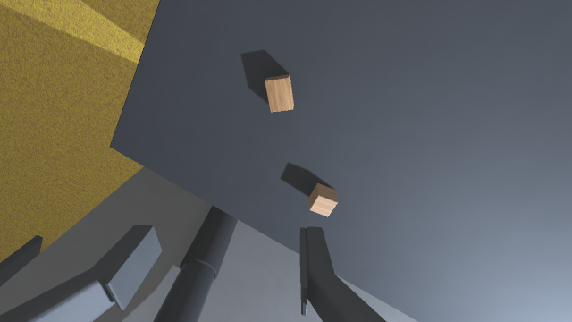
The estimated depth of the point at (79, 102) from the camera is 137.2 cm.
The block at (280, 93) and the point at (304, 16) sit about 9.7 cm from each other.
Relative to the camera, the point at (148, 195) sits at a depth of 66.4 cm.
